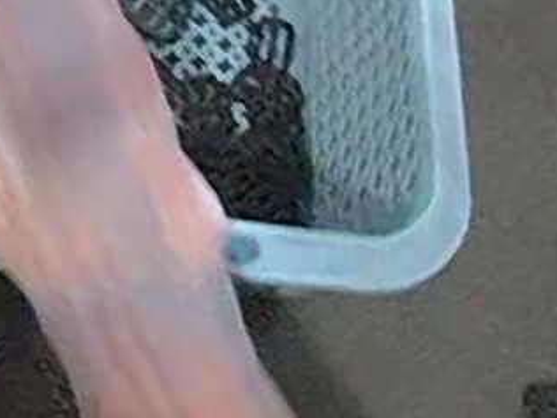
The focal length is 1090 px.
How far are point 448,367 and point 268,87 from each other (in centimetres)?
17.0

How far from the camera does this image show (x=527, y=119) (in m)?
0.56

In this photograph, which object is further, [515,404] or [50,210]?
[515,404]

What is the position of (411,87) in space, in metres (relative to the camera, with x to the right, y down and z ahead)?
(0.056, -0.051, 0.457)

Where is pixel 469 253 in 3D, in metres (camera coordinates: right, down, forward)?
(0.092, 0.021, 0.523)

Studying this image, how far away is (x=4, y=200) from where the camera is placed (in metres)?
0.29

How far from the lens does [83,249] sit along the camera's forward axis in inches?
11.30

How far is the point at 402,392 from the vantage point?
488mm

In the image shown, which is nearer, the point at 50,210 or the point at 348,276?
the point at 50,210

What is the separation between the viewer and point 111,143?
289 millimetres

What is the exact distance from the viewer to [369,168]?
18.85 inches

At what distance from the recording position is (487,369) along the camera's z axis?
49.6 centimetres

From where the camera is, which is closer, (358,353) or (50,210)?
(50,210)

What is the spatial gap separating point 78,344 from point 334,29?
0.29 m

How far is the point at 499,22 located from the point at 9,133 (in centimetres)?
36.7

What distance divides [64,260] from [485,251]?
0.28 metres

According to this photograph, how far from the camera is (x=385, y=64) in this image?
48.4 cm

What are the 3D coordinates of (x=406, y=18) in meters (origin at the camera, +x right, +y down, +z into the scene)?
(0.055, -0.082, 0.473)

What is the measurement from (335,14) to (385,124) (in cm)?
9.7

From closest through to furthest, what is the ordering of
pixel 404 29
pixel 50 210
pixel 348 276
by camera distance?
1. pixel 50 210
2. pixel 348 276
3. pixel 404 29

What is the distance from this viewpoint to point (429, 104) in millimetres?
442

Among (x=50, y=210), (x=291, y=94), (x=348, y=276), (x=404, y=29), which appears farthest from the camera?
(x=291, y=94)

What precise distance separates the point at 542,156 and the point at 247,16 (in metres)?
0.17
